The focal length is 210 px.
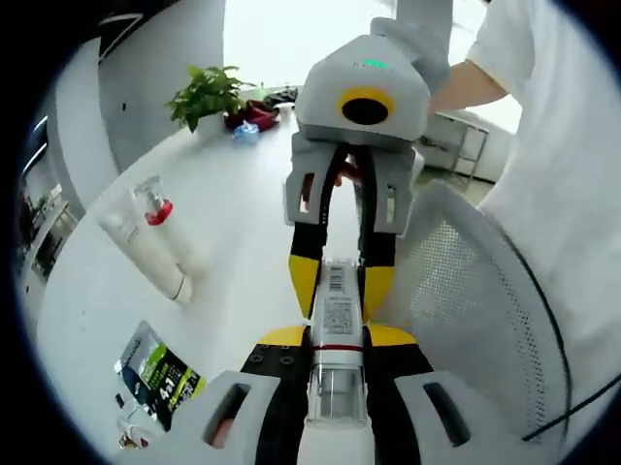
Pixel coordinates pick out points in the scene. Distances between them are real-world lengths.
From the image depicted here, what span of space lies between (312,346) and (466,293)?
0.168 metres

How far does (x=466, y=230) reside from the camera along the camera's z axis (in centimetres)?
18.2

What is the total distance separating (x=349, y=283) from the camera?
0.451 feet

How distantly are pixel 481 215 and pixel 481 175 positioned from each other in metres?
2.680

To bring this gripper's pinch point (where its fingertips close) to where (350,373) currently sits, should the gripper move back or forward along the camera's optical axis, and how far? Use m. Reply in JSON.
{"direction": "back", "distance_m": 0.041}

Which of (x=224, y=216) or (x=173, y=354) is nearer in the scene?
(x=173, y=354)

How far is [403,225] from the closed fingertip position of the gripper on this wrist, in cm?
7.9

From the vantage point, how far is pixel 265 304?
25.5cm

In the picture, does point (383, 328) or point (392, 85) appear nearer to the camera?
point (392, 85)

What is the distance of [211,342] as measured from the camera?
20.7 centimetres

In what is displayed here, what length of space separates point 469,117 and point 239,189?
2313 millimetres

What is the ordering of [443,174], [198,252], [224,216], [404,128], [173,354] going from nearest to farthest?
[404,128], [173,354], [198,252], [224,216], [443,174]

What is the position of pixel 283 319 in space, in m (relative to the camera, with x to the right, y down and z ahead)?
(-0.061, 0.103, 0.243)

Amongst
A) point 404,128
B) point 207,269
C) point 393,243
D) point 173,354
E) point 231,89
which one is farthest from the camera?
point 231,89

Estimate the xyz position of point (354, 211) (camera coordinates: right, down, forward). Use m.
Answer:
(0.046, -0.052, 0.396)

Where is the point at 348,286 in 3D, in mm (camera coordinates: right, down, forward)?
(12, 32, 135)

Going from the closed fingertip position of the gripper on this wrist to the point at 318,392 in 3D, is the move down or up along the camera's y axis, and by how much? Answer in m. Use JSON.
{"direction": "down", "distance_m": 0.022}

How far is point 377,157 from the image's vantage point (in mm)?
128

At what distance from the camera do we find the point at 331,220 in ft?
1.234

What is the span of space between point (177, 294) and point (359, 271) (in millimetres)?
243

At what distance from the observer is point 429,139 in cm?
183.6

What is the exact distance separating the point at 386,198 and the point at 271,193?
1.162ft

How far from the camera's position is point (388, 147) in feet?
0.404

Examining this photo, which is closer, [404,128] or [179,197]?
[404,128]

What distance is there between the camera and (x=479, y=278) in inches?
6.41

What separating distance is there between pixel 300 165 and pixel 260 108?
913 mm

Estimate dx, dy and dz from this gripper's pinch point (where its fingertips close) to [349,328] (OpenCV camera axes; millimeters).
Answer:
(13, 0, -19)
